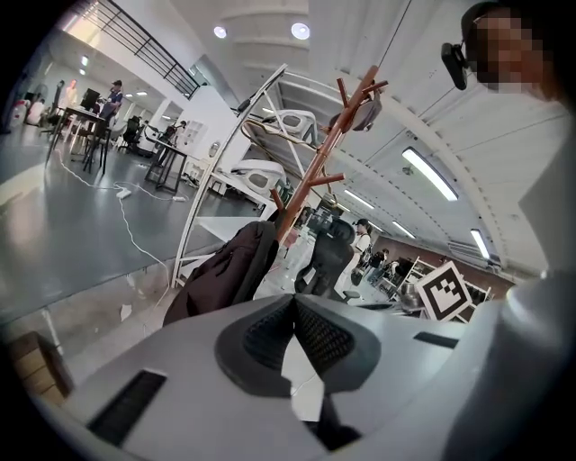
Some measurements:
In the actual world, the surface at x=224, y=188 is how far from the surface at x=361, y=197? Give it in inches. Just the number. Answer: 180.0
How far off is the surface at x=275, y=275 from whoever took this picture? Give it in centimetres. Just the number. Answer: 213.9
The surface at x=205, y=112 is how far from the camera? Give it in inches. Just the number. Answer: 139.0
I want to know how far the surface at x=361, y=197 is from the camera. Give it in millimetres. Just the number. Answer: 4490
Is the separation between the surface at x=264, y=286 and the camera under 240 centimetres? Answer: yes
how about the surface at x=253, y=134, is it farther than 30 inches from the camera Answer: yes
